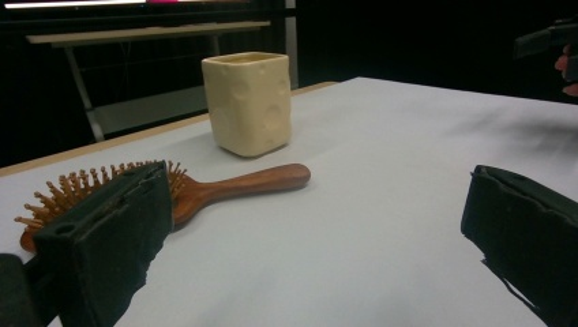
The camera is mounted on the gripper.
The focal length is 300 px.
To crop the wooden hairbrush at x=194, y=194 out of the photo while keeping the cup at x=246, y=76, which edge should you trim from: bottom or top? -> bottom
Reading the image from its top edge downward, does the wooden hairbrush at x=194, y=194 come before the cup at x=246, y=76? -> no
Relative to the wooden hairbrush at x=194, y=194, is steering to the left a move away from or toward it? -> toward
